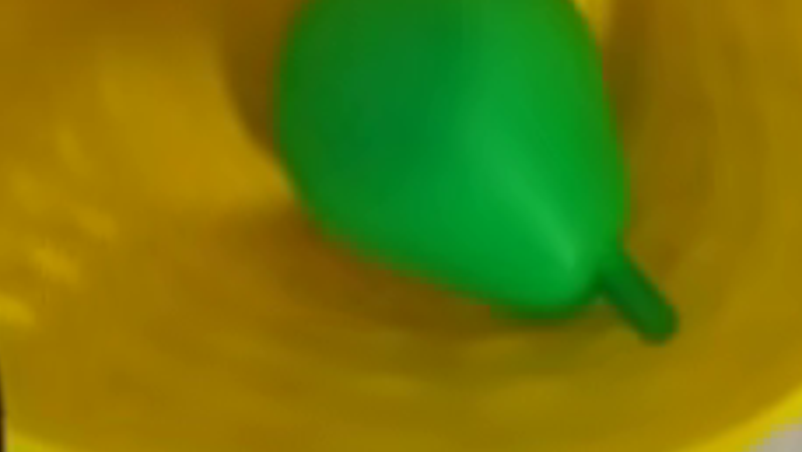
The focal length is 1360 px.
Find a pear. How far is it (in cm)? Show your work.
Pixel: (457, 120)
Endpoints: (303, 205), (612, 115)
Apparent size = √((612 - 303)² + (205 - 115)²) = 322 px
Physical size ≈ 6.3 cm
Distance = focal length × physical size / apparent size = 1360 × 6.3 / 322 = 26.6 cm
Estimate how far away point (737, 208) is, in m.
0.265
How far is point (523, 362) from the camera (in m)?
0.253
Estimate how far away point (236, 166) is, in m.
0.315
